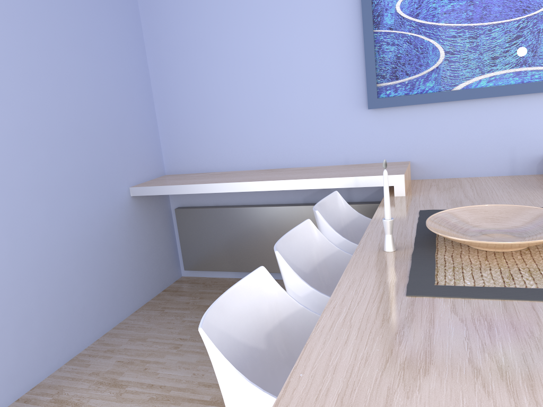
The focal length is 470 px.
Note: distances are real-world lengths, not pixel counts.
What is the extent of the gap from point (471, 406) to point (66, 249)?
7.78 feet

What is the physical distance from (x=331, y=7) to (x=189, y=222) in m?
1.82

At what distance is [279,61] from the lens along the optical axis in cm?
313

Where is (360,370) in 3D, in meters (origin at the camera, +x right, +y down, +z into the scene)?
(0.20, 0.37, 1.04)

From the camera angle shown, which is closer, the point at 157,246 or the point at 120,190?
the point at 120,190

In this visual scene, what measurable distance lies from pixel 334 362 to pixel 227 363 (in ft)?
0.86

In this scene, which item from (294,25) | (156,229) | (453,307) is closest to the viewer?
(453,307)

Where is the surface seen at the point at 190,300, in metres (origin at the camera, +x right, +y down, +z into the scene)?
(-0.58, 0.69, 3.33)

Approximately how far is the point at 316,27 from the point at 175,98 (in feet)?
3.76

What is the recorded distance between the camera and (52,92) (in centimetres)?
262

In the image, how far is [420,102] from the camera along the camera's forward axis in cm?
283

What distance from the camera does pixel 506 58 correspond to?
2.62 m

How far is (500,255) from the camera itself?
5.25 ft

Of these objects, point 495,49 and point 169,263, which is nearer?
point 495,49

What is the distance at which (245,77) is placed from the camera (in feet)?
10.6

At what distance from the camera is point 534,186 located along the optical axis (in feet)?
8.18

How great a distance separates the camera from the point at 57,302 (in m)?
2.61

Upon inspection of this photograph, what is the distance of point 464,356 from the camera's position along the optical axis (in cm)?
105

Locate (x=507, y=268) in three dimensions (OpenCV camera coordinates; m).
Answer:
(0.75, 0.21, 1.49)

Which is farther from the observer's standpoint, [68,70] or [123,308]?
[123,308]

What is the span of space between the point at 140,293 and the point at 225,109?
144 centimetres

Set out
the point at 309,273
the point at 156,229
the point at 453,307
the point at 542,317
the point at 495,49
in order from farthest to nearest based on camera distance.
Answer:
1. the point at 156,229
2. the point at 495,49
3. the point at 309,273
4. the point at 453,307
5. the point at 542,317

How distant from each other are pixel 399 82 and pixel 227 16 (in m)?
1.24
